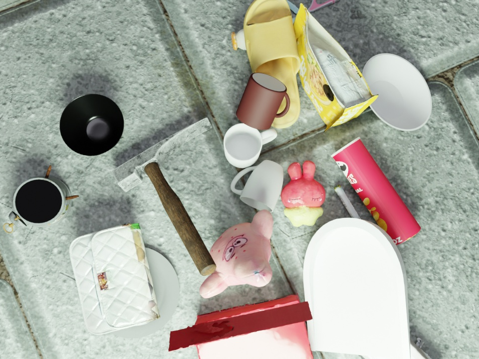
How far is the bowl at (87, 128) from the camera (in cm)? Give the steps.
Opposite edges: (59, 125), (124, 125)
Real size parallel to the image plane ≈ 13.0 cm
Apparent size = 124 - 59 = 65 px
Focal length ≈ 460 px
Distance from the camera = focal length · real size / apparent size = 460 · 13.0 / 65 = 92.0 cm
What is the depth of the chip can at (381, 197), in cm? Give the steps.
Opposite edges: (343, 145), (407, 239)
Real size parallel to the image plane ≈ 23.0 cm
Apparent size = √((407 - 343)² + (239 - 145)²) = 114 px
Distance from the camera = focal length · real size / apparent size = 460 · 23.0 / 114 = 92.8 cm
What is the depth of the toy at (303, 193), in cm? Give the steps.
Opposite edges: (307, 160), (307, 225)
Real size parallel to the image plane ≈ 13.3 cm
Apparent size = 225 - 160 = 65 px
Distance from the camera = focal length · real size / apparent size = 460 · 13.3 / 65 = 94.1 cm
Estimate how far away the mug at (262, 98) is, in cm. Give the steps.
Opposite edges: (274, 77), (255, 128)
Real size parallel to the image plane ≈ 10.5 cm
Apparent size = √((274 - 255)² + (128 - 77)²) = 54 px
Distance from the camera = focal length · real size / apparent size = 460 · 10.5 / 54 = 89.4 cm
